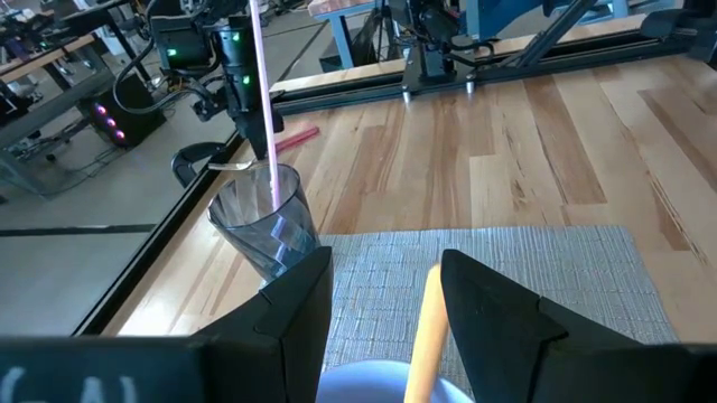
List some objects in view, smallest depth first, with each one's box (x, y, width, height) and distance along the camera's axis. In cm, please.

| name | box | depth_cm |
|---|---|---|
| gray woven placemat | [322, 226, 355, 169] | 33.2 |
| clear plastic cup | [208, 163, 112, 120] | 33.7 |

